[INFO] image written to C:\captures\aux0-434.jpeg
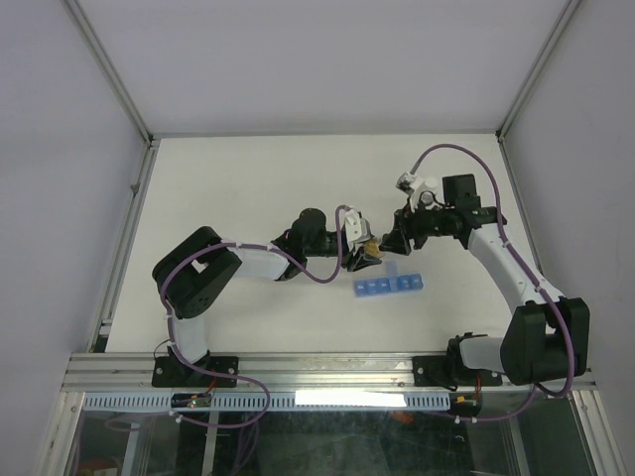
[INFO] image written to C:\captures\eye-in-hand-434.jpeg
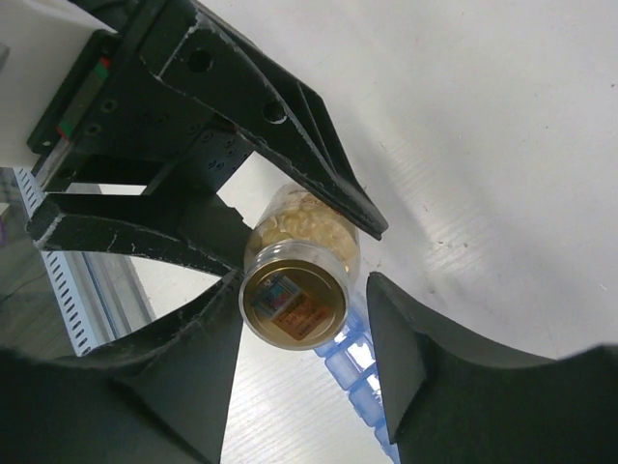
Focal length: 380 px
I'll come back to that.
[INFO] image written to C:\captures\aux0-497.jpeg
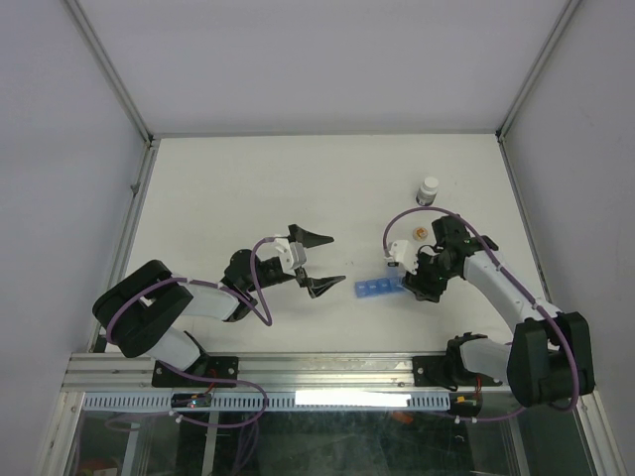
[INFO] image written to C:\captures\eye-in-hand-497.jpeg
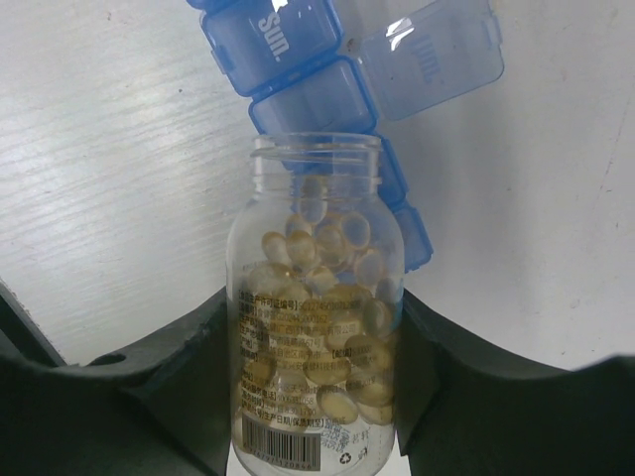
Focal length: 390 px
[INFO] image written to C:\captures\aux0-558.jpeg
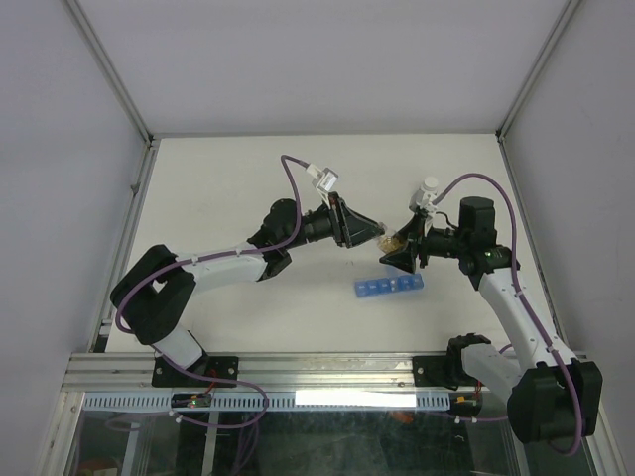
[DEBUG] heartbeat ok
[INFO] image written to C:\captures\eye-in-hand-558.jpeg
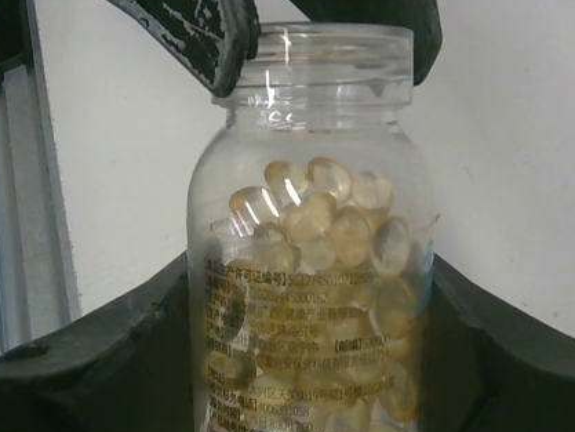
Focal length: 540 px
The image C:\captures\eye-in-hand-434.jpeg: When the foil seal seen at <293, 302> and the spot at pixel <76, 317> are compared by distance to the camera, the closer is the foil seal seen at <293, 302>.
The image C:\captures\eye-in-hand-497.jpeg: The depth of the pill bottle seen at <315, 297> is 9.2 centimetres.
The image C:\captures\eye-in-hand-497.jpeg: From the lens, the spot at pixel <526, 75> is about 14.5 centimetres away.
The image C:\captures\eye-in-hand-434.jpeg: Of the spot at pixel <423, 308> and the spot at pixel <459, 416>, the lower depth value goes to the spot at pixel <459, 416>.
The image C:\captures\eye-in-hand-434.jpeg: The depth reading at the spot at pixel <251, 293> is 13.2 centimetres.
